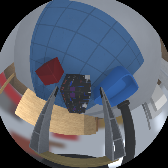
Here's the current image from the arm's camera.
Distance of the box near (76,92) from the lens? 10.8 cm
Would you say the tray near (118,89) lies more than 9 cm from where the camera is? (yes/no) yes
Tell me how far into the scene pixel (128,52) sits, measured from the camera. 9.6 cm
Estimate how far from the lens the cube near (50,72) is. 9.2 cm
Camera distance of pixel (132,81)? 15.6 cm
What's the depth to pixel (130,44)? 8.0 cm
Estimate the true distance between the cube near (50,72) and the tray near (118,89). 22.3 cm
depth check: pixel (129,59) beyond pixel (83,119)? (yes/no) no
